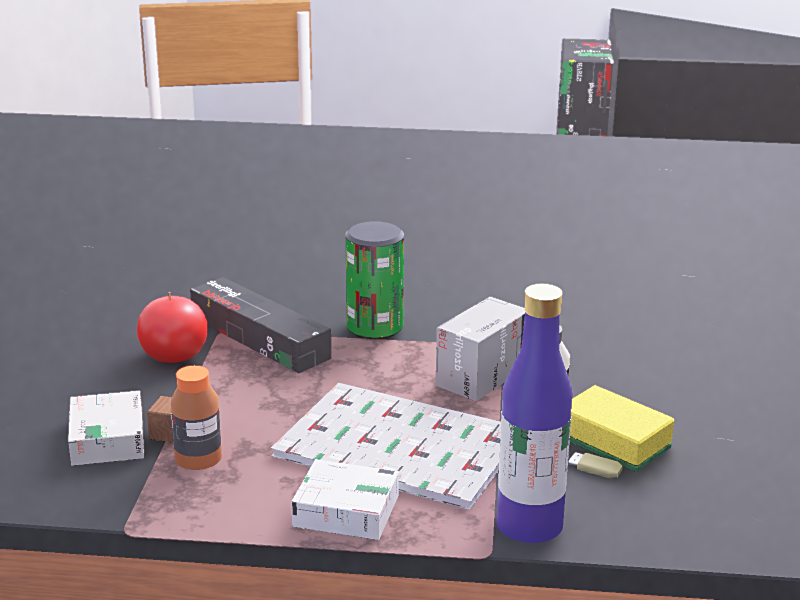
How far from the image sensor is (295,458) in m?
1.274

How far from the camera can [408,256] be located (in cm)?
172.1

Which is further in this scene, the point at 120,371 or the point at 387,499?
the point at 120,371

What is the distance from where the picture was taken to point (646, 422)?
4.208 feet

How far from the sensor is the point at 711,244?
69.43 inches

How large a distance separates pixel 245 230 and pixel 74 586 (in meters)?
1.068

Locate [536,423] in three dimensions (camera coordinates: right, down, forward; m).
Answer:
(0.115, 0.104, 1.110)

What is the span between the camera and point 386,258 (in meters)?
1.462

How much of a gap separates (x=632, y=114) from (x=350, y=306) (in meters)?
2.072

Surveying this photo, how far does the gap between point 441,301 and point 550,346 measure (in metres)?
0.512

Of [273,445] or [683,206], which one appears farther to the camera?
[683,206]

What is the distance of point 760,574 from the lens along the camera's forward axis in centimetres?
112.4

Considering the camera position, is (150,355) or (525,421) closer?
(525,421)

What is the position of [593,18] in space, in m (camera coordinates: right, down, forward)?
(0.569, -0.827, 3.871)

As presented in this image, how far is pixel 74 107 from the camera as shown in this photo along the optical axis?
4.471 metres

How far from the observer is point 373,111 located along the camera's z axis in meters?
4.470

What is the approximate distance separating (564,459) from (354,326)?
428 mm
